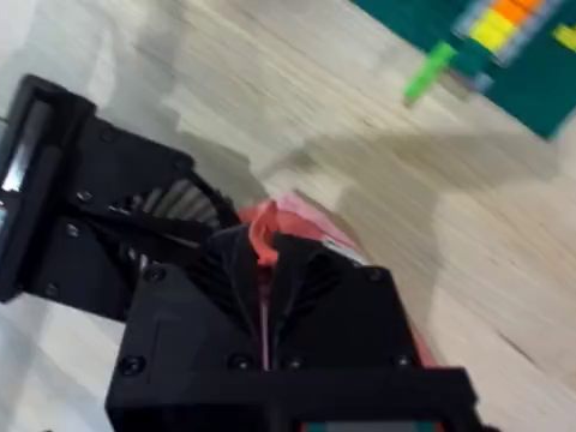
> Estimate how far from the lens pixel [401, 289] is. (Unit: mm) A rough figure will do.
295 mm.
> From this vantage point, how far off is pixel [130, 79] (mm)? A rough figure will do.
307 mm from the camera.
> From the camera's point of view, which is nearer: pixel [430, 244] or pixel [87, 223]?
Pixel [87, 223] is closer.
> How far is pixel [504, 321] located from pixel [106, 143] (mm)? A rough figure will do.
approx 260 mm
